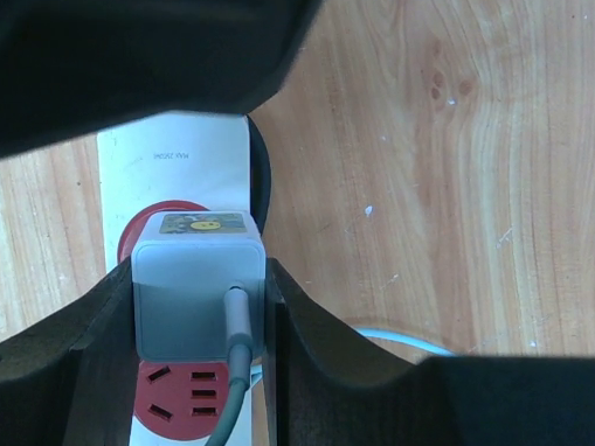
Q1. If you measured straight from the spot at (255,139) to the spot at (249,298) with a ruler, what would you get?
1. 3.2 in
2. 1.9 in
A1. 1. 3.2 in

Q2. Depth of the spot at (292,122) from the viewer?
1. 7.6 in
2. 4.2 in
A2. 1. 7.6 in

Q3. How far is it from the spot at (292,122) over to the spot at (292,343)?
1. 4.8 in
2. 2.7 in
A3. 1. 4.8 in

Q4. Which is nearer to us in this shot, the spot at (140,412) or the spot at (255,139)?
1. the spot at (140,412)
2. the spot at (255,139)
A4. 1. the spot at (140,412)

